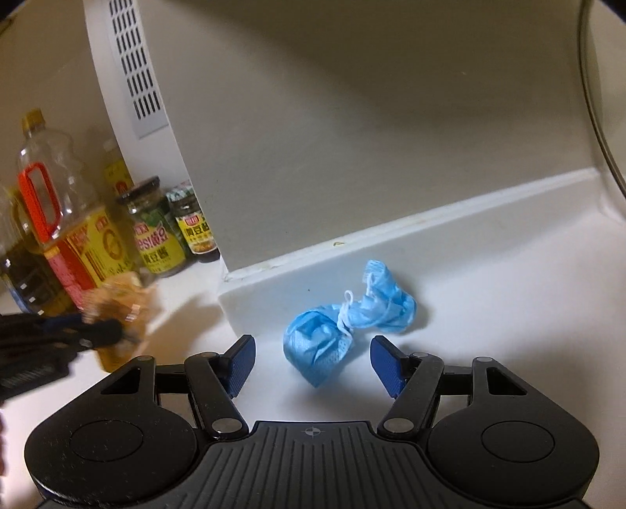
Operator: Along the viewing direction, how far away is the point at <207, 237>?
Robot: ~0.345 m
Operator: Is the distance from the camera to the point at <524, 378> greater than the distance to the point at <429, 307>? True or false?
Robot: false
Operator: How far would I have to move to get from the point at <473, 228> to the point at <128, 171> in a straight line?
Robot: ~0.435 m
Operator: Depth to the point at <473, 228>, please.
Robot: ~0.211 m
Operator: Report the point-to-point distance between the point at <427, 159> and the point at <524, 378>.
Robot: ~0.160 m
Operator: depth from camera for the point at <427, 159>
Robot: ~0.190 m
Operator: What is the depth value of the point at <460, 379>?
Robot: ~0.079 m
